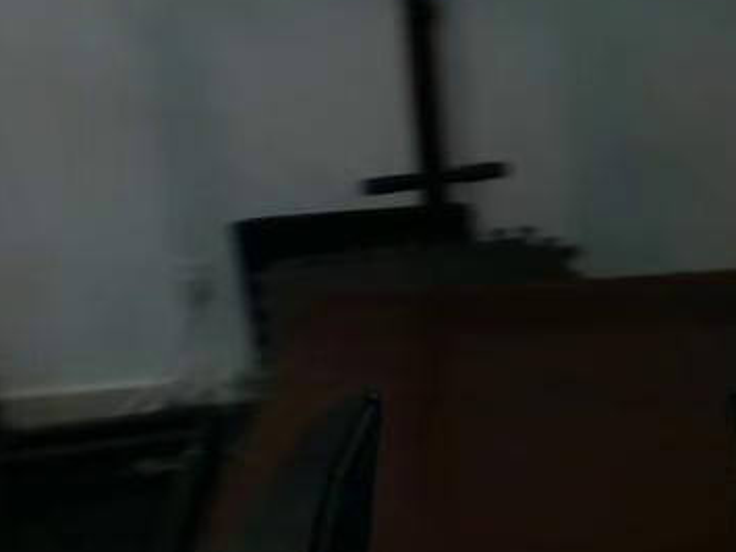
Q1. Estimate how far from the lens the point at column 272, row 503 is. Use a full sentence.
A1. Seen from the camera, the point at column 272, row 503 lies at a depth of 8.6 cm.

Q2. Quick one: the point at column 502, row 497 or the point at column 415, row 181, which is farther out from the camera? Use a full sentence.
A2. Between the point at column 415, row 181 and the point at column 502, row 497, the one lying at greater depth is the point at column 415, row 181.

Q3. Between the point at column 432, row 156 and the point at column 336, row 530, which is nearer the lens? Use a full sentence.
A3. Between the point at column 336, row 530 and the point at column 432, row 156, the one more in the foreground is the point at column 336, row 530.

Q4. What's the 3D distance the point at column 627, row 389 to the point at column 432, row 156? Use a full sentence.
A4. The direct distance between the point at column 627, row 389 and the point at column 432, row 156 works out to 87.5 cm.

